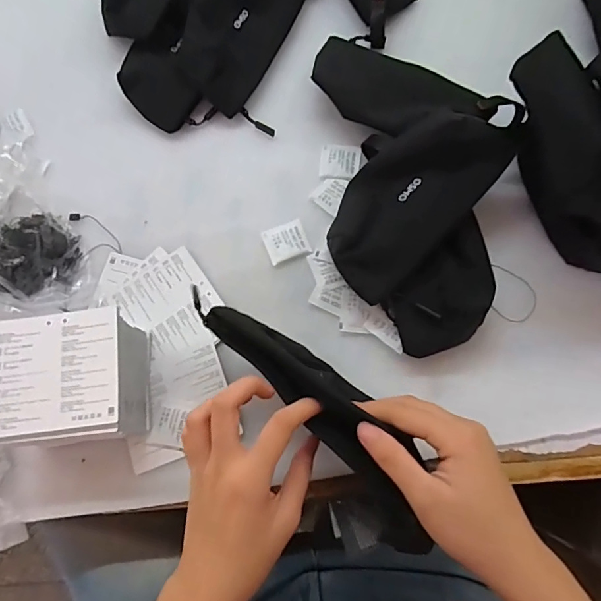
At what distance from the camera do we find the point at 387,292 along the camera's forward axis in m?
0.400

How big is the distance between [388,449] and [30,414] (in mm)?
266

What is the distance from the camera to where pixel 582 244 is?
1.340 feet

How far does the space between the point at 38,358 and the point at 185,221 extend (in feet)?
0.616

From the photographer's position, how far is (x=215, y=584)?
0.273 meters

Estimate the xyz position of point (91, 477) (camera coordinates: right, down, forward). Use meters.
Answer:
(-0.182, 0.154, 0.394)

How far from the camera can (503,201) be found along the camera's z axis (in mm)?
449

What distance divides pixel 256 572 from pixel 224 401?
0.363 ft

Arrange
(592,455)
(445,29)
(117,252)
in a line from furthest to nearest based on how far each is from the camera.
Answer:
1. (445,29)
2. (117,252)
3. (592,455)

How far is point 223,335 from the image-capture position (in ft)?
1.108

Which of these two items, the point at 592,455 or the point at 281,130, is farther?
the point at 281,130

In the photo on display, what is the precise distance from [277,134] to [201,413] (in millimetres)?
321

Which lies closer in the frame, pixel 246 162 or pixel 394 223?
pixel 394 223

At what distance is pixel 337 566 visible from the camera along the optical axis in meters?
0.412

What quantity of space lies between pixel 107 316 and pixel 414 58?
16.75 inches

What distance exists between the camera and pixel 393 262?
399 mm

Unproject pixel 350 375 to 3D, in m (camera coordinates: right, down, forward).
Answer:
(0.045, 0.068, 0.409)

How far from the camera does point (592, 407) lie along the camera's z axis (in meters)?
0.394

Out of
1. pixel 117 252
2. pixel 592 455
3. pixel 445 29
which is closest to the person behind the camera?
pixel 592 455

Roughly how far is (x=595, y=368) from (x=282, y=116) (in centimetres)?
39.4

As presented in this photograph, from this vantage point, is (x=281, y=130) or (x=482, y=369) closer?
(x=482, y=369)

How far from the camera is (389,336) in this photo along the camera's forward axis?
41.1 cm

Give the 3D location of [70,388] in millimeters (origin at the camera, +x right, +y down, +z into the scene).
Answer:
(-176, 67, 345)
